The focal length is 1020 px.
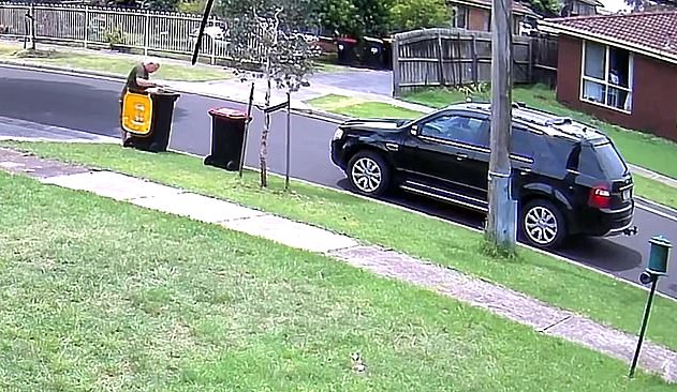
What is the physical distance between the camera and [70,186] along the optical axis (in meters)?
11.3

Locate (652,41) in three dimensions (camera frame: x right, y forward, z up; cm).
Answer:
(907, 2931, 447)

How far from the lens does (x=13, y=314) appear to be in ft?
21.0

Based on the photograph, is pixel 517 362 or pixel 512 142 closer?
pixel 517 362

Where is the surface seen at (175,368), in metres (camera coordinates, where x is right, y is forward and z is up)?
(-0.93, 5.80, -0.99)

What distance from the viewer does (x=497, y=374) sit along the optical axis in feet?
21.3

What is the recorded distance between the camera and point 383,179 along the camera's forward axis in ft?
49.9

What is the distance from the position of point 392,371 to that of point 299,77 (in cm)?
793

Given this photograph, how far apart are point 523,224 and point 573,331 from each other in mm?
5649

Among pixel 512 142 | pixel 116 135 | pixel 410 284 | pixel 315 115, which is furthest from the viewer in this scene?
pixel 315 115

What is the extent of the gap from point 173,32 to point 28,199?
24990mm

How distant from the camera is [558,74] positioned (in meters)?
33.2

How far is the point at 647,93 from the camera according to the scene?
1167 inches

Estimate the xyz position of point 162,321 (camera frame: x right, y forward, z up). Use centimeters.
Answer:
(-115, 661, -82)

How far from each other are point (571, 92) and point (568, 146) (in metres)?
19.4

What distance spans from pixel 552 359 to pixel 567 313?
6.30 ft

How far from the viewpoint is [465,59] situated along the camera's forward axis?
3256 centimetres

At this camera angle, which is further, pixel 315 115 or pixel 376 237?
pixel 315 115

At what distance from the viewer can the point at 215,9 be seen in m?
14.4

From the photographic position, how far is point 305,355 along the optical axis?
248 inches

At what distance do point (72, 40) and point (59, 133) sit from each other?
19.2 metres

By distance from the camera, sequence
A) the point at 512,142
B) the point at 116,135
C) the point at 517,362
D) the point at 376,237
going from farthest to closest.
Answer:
1. the point at 116,135
2. the point at 512,142
3. the point at 376,237
4. the point at 517,362
